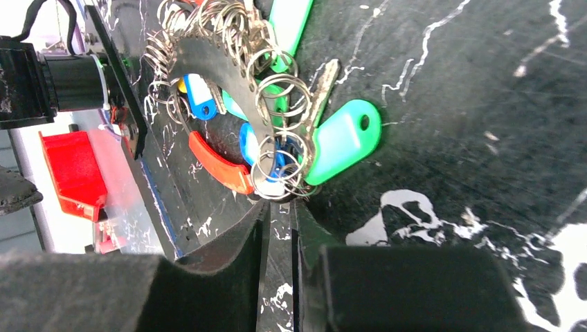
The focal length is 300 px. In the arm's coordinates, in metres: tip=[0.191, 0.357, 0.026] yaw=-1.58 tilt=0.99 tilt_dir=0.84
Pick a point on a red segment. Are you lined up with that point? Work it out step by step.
Red segment: at (231, 174)
Spot straight below the gripper: (282, 203)
Error right in the picture ≈ -0.045 m
Error up in the picture ≈ 0.006 m
Picture right, in the arm's axes = (cos(yaw), sin(yaw)) = (cos(-1.58), sin(-1.58)) = (-0.009, -1.000)
Picture up, in the arm's axes = (-sin(yaw), cos(yaw)) = (1.000, -0.009)
Move = error right · picture right + error up · picture up = -0.045 · (-0.009, -1.000) + 0.006 · (1.000, -0.009) = (0.006, 0.045) m
New position = tip + move = (0.191, 0.357) + (0.006, 0.045) = (0.197, 0.402) m
Distance to move = √(0.006² + 0.045²) = 0.045 m
Lined up (within 0.02 m)? 0.045 ≥ 0.02, so no
